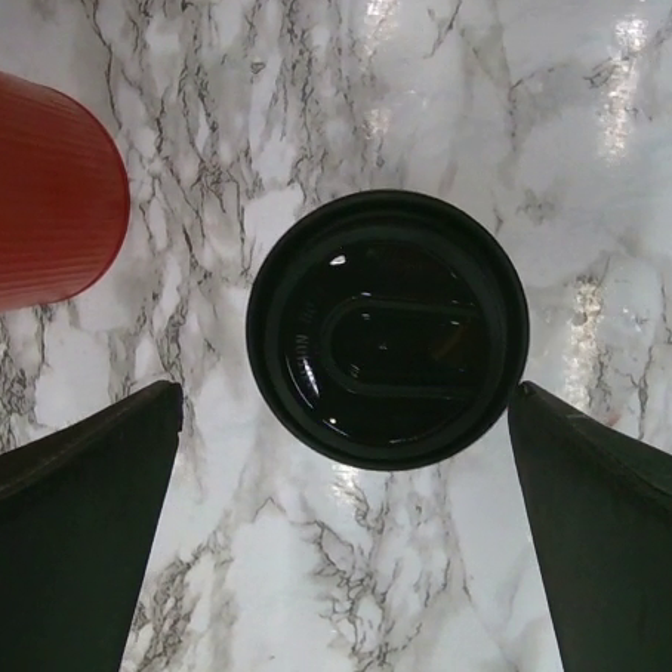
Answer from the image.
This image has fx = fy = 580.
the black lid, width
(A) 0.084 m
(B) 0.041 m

(A)

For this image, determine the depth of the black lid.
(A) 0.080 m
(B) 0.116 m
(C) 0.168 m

(C)

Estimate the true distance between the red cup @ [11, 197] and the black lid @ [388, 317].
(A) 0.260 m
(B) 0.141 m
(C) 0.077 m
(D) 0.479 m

(B)

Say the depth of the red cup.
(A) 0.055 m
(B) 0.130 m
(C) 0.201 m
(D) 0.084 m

(C)

